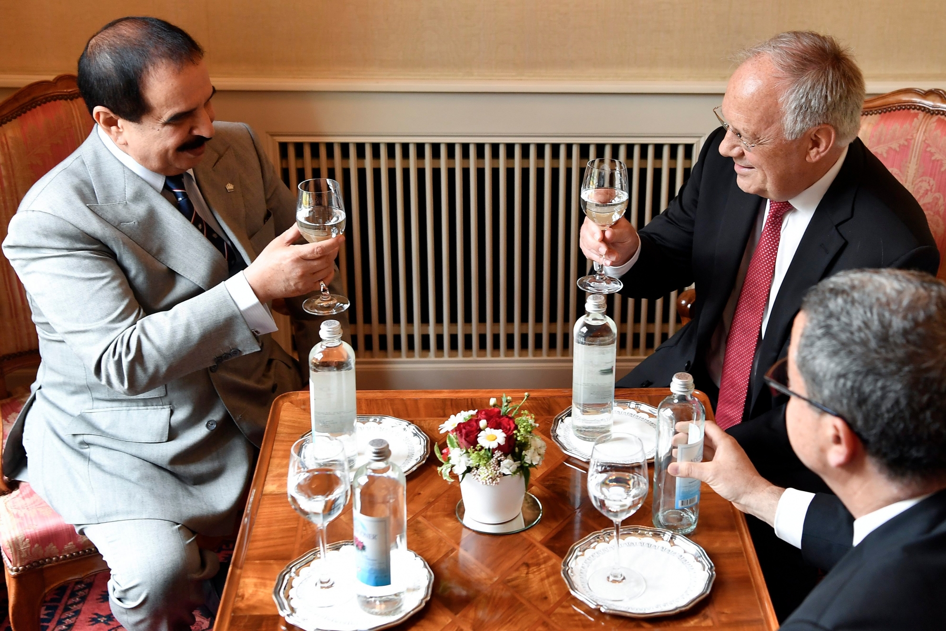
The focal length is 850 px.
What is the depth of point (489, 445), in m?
1.28
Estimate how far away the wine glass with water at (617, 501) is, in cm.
121.9
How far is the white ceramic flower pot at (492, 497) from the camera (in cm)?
133.1
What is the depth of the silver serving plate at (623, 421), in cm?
167.9
